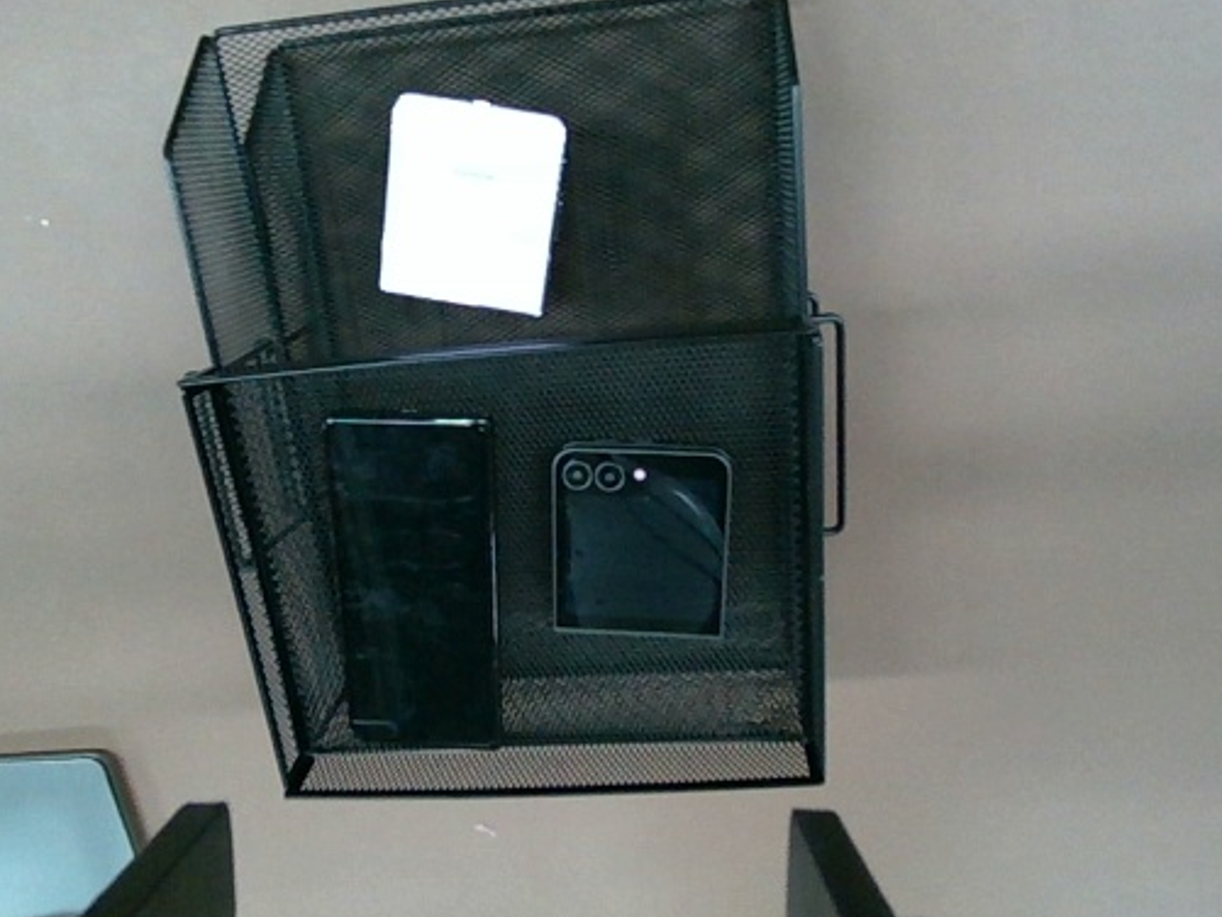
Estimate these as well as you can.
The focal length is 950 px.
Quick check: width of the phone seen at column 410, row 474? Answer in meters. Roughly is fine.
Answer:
0.07 meters
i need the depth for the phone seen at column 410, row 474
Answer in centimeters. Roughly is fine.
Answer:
39 centimeters
